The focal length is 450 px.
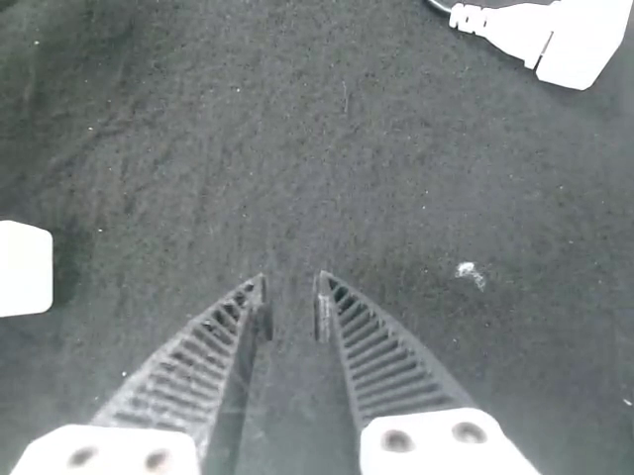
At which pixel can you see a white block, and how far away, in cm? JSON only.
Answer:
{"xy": [21, 266], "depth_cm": 14.7}

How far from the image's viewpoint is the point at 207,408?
0.08m

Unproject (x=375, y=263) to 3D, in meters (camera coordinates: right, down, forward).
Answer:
(0.024, 0.012, 0.164)

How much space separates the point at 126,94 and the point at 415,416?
161 millimetres

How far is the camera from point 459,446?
7.5cm

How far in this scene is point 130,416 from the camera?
0.08m

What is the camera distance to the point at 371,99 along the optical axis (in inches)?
7.04

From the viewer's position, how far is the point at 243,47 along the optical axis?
185 mm

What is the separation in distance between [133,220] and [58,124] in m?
0.05

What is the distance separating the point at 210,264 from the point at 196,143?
0.158ft

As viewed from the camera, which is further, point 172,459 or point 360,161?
point 360,161

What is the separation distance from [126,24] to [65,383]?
14.2 centimetres

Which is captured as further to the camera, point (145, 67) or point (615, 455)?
point (145, 67)

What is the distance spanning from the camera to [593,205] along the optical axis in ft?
0.56

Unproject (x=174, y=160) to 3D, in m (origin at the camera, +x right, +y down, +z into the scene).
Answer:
(-0.053, -0.027, 0.174)

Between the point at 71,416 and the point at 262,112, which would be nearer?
the point at 71,416

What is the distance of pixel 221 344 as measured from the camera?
0.10 m

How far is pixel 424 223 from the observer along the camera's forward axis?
167mm
